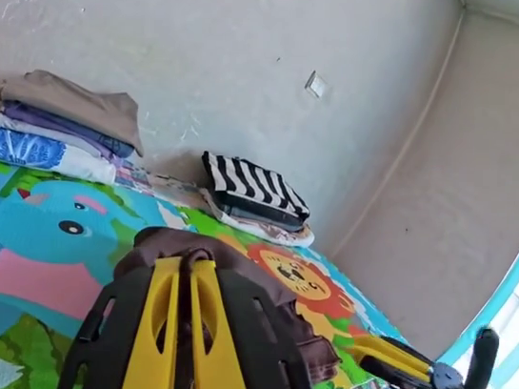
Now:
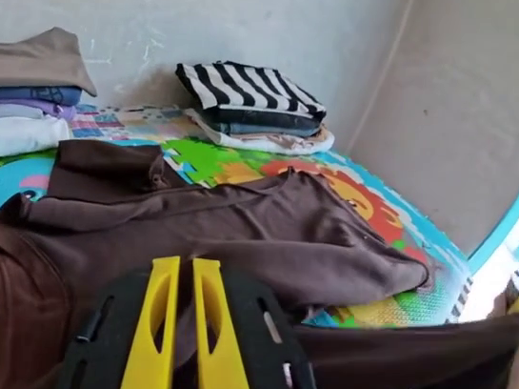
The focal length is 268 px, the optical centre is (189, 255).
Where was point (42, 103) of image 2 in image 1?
[103, 148]
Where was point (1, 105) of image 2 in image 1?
[74, 136]
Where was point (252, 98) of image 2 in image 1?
[253, 191]
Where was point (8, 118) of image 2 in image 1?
[76, 148]
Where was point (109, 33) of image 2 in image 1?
[161, 111]
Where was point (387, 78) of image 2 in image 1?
[378, 197]
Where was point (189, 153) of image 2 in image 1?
[196, 220]
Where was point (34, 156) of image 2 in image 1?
[85, 184]
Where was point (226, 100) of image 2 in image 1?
[233, 188]
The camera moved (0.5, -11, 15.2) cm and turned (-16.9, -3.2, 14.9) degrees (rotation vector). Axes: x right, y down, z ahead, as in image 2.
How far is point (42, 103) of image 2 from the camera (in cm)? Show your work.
Match in image 1: (103, 148)
Lens distortion: too large to triangulate
Depth by eye ≈ 47.1 cm
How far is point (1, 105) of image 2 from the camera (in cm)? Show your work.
Match in image 1: (74, 136)
Lens distortion: too large to triangulate
Depth by eye ≈ 42.3 cm
